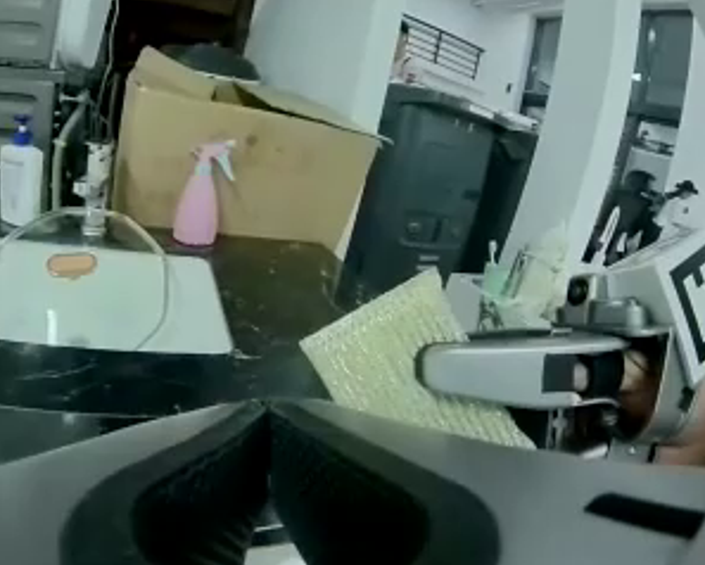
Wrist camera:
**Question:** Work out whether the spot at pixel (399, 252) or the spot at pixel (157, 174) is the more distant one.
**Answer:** the spot at pixel (399, 252)

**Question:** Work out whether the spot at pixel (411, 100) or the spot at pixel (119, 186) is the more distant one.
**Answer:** the spot at pixel (411, 100)

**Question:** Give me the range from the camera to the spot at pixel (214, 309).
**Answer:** around 47.1cm

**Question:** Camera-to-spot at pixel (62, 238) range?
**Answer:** around 49.7cm

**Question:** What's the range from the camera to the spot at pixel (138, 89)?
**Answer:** around 50.5cm

